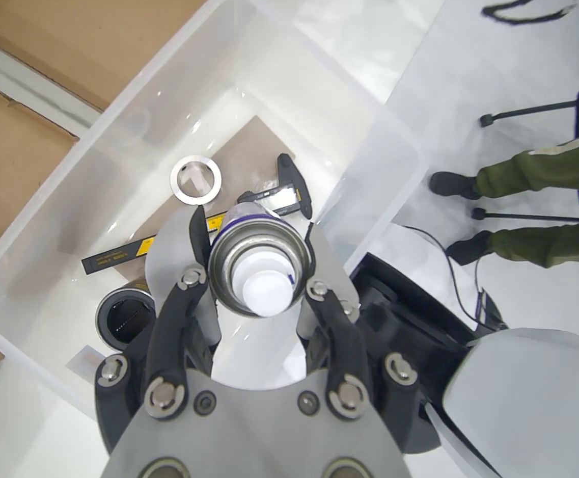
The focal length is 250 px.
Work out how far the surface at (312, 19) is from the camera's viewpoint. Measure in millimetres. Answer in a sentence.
Looking through the camera, the surface at (312, 19) is about 266 mm away.
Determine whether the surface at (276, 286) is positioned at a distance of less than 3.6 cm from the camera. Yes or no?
No
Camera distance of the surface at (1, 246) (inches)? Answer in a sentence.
The depth of the surface at (1, 246) is 5.0 in.
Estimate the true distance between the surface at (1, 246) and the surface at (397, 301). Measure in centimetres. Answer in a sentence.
As the crow flies, the surface at (1, 246) to the surface at (397, 301) is 88.3 cm.
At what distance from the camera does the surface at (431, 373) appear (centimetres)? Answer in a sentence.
Looking through the camera, the surface at (431, 373) is about 67.5 cm away.
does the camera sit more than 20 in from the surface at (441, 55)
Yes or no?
Yes
